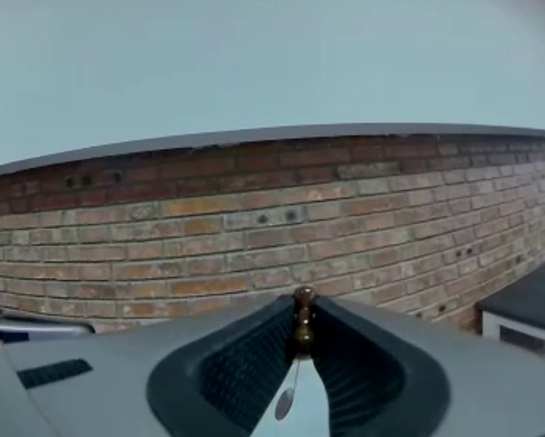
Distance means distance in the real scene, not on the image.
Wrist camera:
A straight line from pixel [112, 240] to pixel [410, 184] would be 38.3 inches long.
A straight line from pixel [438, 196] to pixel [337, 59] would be 22.9 inches long.
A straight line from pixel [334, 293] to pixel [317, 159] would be 16.2 inches long.
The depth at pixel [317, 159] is 27.3 inches.
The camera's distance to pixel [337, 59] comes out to 22.3 inches.
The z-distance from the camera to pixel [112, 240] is 26.1 inches.
